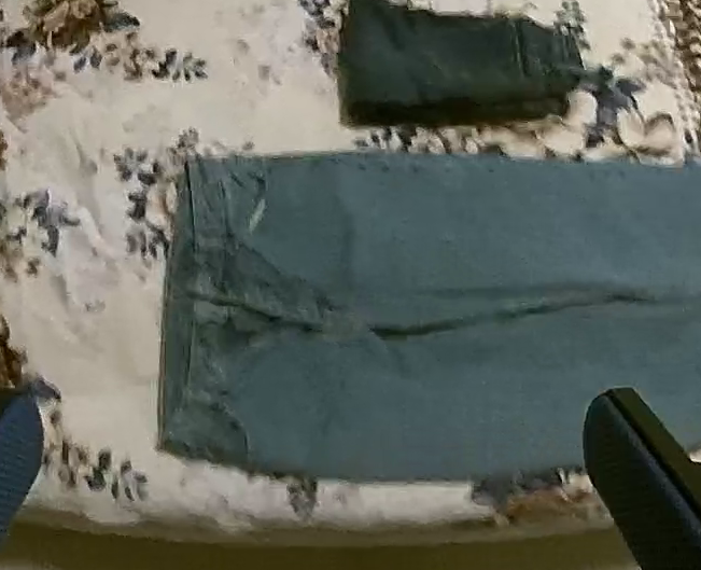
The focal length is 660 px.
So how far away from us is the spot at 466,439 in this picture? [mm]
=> 701 millimetres
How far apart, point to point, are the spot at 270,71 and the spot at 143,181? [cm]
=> 23.3 centimetres
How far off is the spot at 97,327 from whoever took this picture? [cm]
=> 73.1 centimetres
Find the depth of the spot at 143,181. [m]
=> 0.798 metres
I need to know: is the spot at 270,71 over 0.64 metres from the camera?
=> yes
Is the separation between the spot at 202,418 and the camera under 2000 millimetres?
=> yes
